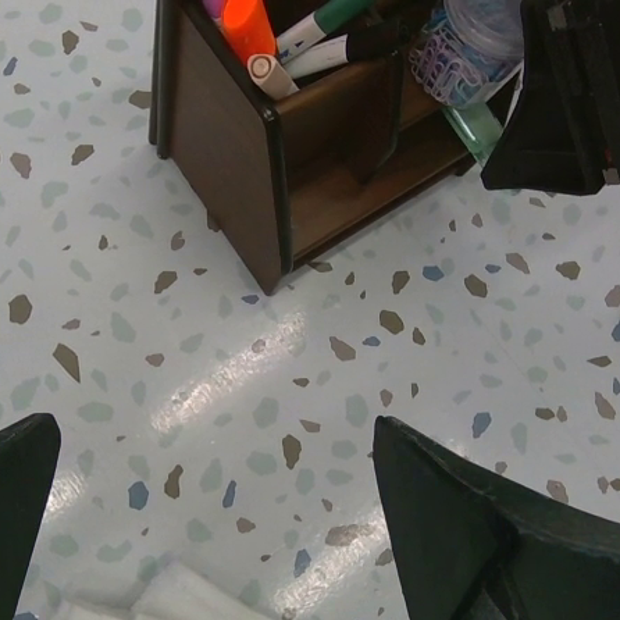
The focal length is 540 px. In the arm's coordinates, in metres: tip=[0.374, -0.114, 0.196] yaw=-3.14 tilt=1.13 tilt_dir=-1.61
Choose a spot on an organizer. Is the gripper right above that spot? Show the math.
Organizer: at (249, 153)
Going straight down, the gripper lands at: (196, 465)
Error right in the picture ≈ 0.020 m
Error up in the picture ≈ 0.143 m
Picture right, in the arm's axes = (cos(yaw), sin(yaw)) = (cos(-3.14), sin(-3.14)) = (-1.000, -0.002)
Picture up, in the arm's axes = (-sin(yaw), cos(yaw)) = (0.002, -1.000)
Move = error right × picture right + error up × picture up = 0.020 × (-1.000, -0.002) + 0.143 × (0.002, -1.000) = (-0.020, -0.143) m
Goal = tip + move = (0.374, -0.114) + (-0.020, -0.143) = (0.354, -0.257) m
Length of the move = √((-0.020)² + (-0.143)²) = 0.144 m
Lined up (within 0.02 m)? 0.144 ≥ 0.02, so no
